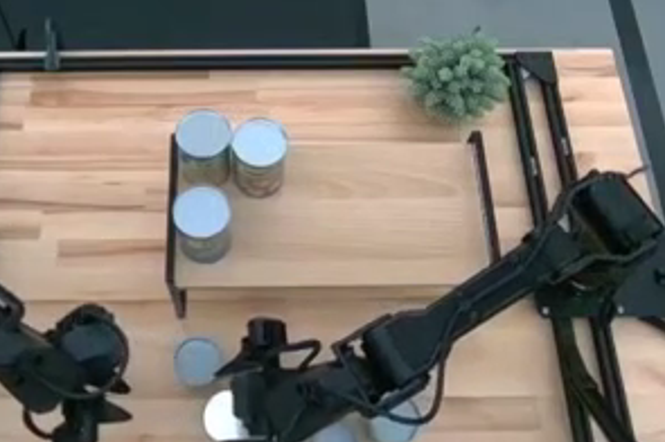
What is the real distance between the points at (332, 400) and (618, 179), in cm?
34.4
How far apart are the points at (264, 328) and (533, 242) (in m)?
0.316
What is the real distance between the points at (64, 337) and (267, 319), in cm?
22.8
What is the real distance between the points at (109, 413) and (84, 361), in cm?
8.4
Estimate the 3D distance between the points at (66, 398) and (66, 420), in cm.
3.3
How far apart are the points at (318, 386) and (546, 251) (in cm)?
24.3
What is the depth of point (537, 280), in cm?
65.4
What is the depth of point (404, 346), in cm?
70.5
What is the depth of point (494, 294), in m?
0.672
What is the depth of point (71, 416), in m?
0.743
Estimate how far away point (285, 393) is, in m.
0.695
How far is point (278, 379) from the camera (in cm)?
77.1
